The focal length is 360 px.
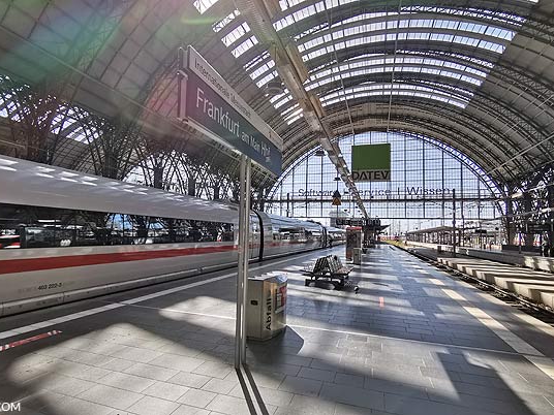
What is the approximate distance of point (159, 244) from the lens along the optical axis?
11.4m

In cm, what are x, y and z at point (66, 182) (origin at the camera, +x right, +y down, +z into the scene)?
(-503, -60, 817)

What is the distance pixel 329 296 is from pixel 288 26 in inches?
782

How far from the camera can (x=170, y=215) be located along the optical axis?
12.2 metres

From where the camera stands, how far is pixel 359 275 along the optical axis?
1549cm

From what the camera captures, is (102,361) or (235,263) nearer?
(102,361)

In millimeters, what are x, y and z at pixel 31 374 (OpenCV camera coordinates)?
(-2833, 1926, 3913)

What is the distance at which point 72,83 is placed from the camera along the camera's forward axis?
1902 centimetres

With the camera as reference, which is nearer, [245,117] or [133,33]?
[245,117]

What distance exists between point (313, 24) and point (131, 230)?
19.4 metres

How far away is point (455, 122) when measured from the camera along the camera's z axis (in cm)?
4599

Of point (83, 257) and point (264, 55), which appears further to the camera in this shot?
point (264, 55)

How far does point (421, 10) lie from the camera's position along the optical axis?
23.1 meters

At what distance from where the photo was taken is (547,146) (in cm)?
3729

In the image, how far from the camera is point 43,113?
1693 cm

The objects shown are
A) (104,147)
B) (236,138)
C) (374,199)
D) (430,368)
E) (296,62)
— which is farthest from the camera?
(374,199)

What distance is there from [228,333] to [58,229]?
4681 millimetres

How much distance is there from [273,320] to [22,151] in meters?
21.1

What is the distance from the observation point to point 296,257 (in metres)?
25.1

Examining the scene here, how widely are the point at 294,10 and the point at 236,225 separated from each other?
531 inches

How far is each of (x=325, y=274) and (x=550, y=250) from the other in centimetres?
2445

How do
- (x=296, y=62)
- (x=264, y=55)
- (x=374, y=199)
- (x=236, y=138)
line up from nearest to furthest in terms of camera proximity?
(x=236, y=138), (x=296, y=62), (x=264, y=55), (x=374, y=199)

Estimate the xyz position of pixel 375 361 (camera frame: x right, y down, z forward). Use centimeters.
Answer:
(131, 208, 493)
